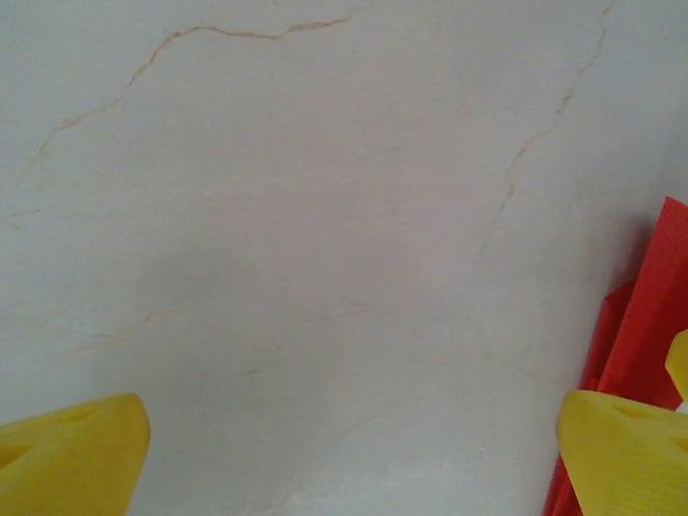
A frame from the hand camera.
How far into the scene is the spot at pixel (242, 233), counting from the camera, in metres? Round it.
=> 0.16
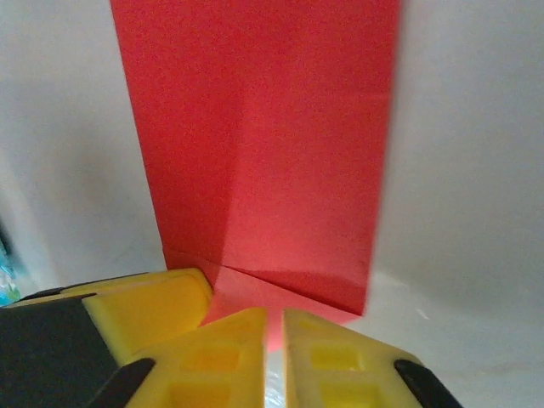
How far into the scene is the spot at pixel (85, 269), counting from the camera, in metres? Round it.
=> 0.23
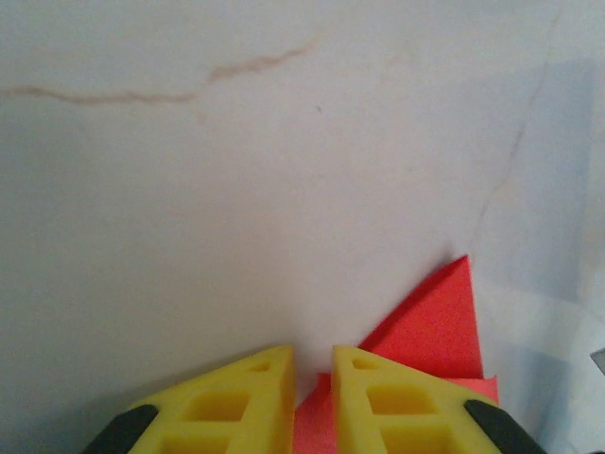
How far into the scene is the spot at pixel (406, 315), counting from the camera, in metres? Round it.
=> 0.12
